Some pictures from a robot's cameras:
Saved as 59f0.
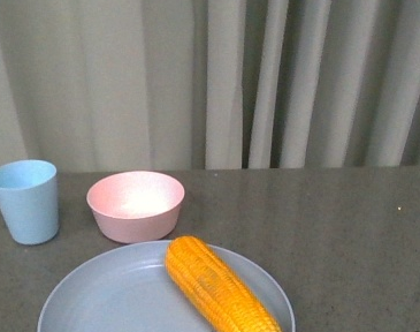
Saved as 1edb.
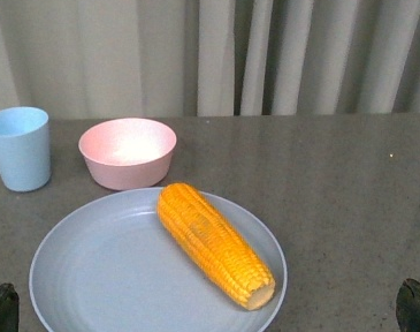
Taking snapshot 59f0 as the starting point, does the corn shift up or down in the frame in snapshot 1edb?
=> up
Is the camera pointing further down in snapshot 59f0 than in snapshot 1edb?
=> no
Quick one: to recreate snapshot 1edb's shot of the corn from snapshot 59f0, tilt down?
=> yes
